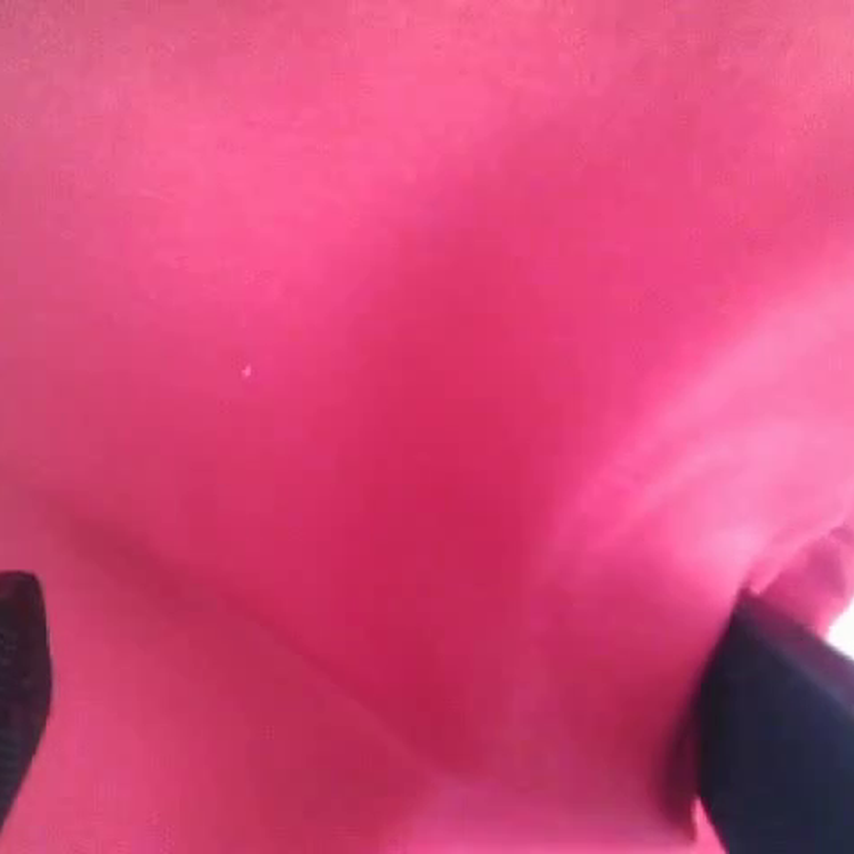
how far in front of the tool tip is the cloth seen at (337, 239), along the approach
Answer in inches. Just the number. 0.7
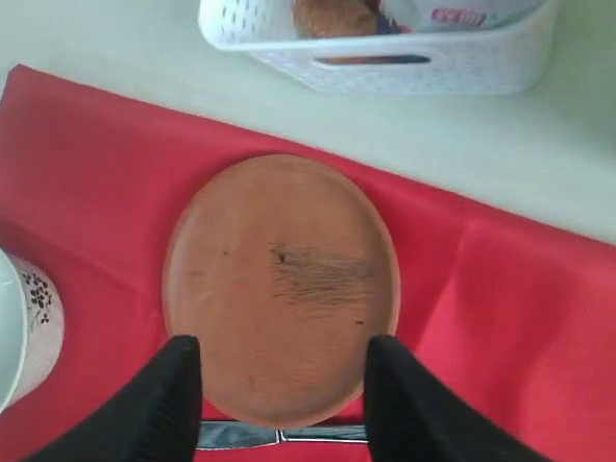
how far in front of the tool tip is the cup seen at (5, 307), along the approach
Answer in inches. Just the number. 10.2
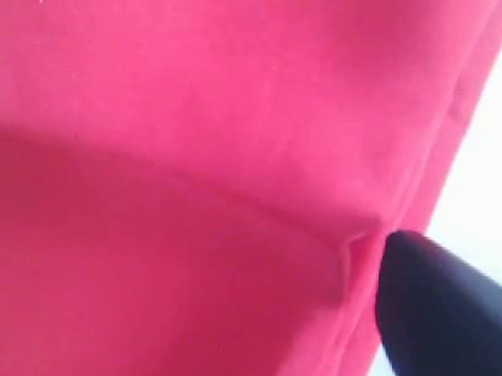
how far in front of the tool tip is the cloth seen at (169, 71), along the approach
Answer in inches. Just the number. 1.1
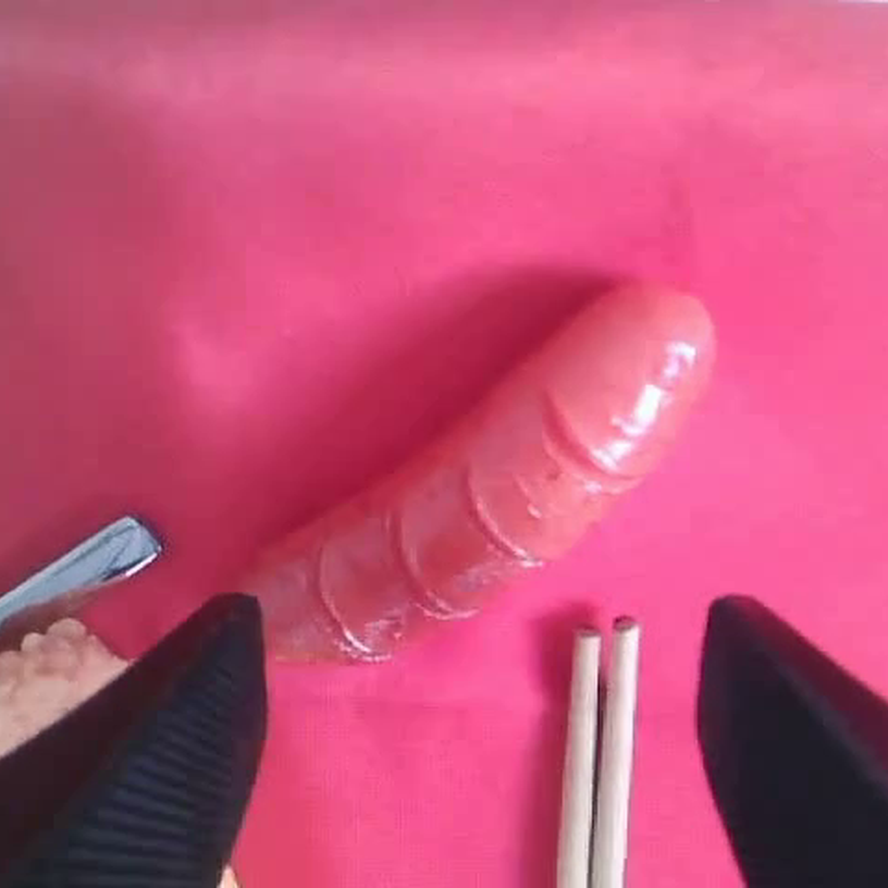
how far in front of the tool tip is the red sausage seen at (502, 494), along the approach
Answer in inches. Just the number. 1.0
